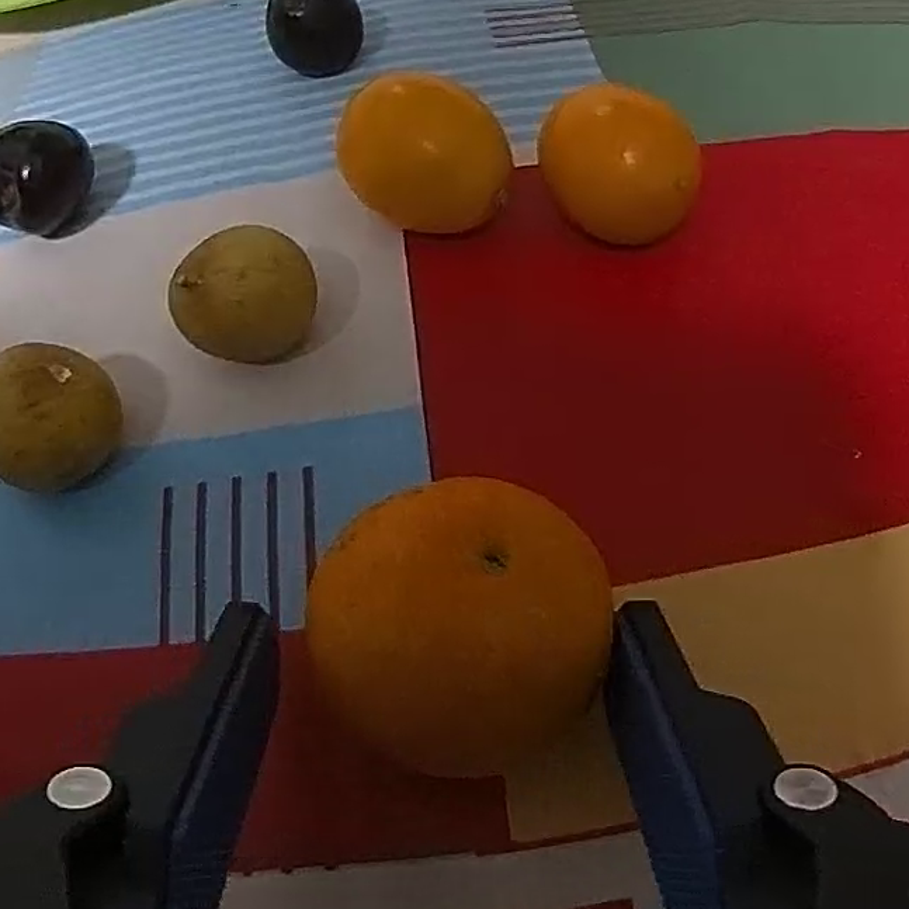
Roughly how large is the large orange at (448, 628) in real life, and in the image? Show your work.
Actual size: about 3.9 cm
Endpoints: (304, 628), (611, 628)
Size in pixels = 611 - 304 = 307 px
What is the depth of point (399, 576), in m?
0.102
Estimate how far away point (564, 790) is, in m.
0.116
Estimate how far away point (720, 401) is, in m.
0.151
